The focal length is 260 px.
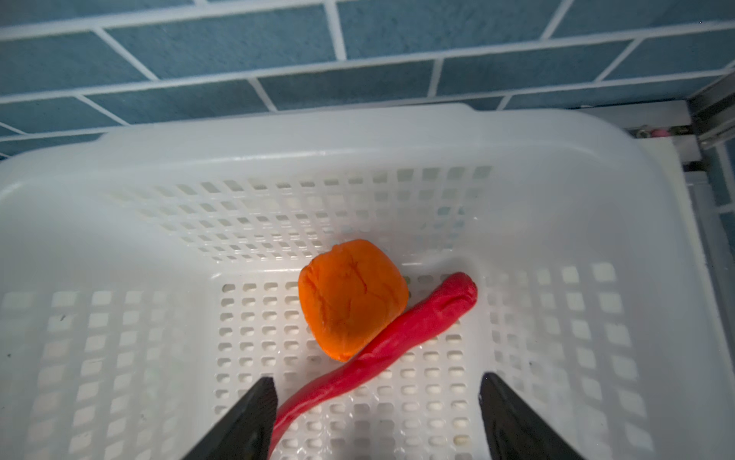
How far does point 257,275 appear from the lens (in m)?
0.195

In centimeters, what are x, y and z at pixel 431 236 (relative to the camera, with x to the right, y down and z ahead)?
(3.3, -0.2, 15.0)

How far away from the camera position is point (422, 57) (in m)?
0.163

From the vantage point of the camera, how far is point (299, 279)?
13.7 cm

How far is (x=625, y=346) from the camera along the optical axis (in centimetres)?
9.2

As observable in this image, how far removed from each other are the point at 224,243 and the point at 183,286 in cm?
4.8

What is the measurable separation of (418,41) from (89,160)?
0.165m

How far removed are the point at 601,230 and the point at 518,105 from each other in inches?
6.24

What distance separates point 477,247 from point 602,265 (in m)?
0.064

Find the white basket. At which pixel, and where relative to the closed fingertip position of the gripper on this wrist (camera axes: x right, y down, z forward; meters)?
(318,135), offset (-0.019, -0.085, -0.003)

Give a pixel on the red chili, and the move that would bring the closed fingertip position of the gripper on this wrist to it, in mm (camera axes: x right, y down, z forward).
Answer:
[397, 338], offset (15, 4, 61)

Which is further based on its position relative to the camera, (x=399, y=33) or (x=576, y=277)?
(x=399, y=33)

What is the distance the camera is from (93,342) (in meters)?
0.127

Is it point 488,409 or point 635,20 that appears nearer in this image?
point 488,409

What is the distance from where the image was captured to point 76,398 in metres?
0.121

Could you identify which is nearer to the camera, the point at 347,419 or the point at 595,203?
the point at 595,203

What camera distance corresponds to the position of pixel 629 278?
0.089 m

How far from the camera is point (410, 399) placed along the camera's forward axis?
173 millimetres

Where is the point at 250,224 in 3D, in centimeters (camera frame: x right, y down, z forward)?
(-6.6, -0.8, 13.8)
